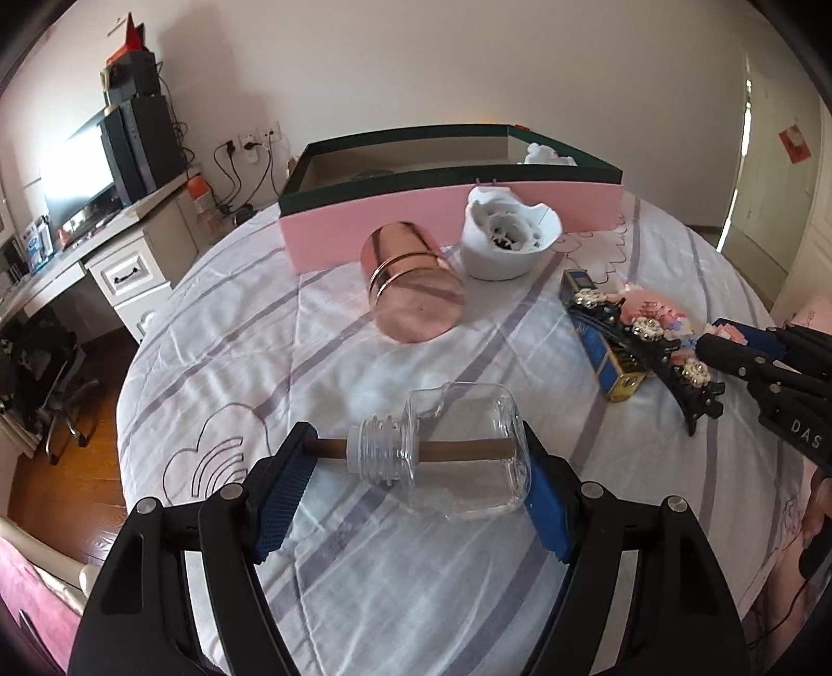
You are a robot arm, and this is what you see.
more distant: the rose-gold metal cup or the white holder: white holder
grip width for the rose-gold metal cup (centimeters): 3.9
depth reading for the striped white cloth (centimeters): 16.3
